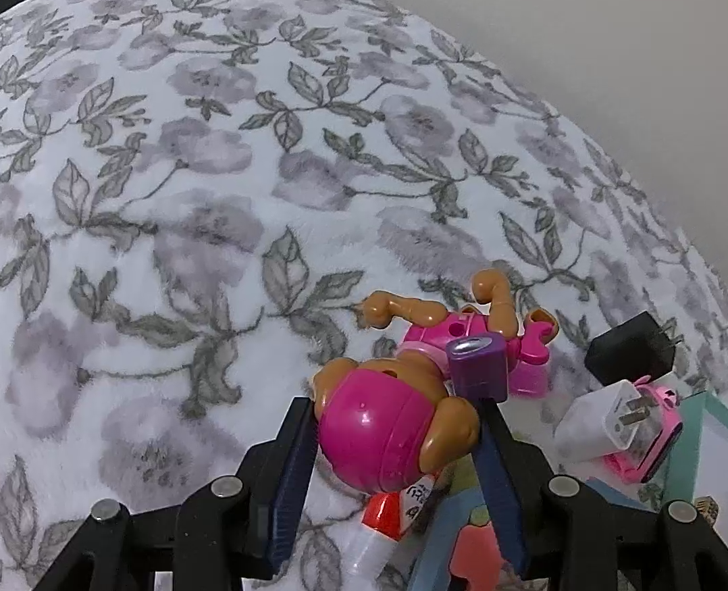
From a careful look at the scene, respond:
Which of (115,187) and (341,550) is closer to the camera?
(341,550)

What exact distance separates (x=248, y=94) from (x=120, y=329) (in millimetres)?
199

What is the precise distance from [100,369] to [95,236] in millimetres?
78

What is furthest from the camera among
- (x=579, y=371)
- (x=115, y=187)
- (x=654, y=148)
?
(x=654, y=148)

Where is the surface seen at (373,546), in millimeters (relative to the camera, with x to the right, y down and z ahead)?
(3, 109, 158)

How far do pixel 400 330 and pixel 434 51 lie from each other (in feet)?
1.08

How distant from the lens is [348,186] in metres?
0.26

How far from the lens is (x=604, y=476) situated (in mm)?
217

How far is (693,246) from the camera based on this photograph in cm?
37.8

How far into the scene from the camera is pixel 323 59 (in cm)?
32.8

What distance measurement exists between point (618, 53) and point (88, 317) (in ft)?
1.73

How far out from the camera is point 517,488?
0.07 m

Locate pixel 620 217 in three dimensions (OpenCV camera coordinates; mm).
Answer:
(250, -78, 346)

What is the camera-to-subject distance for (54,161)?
212 mm

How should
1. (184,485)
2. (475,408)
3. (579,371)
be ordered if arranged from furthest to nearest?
(579,371), (184,485), (475,408)

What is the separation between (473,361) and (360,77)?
0.30m

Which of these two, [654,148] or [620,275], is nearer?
[620,275]

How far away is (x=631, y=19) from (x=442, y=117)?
0.26m

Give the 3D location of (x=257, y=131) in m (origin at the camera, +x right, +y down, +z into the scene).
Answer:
(-0.075, -0.114, 0.267)

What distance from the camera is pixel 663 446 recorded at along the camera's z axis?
0.19 meters

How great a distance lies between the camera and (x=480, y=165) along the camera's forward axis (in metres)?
0.31

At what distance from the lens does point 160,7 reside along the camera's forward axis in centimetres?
31.8

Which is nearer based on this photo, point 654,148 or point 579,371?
point 579,371
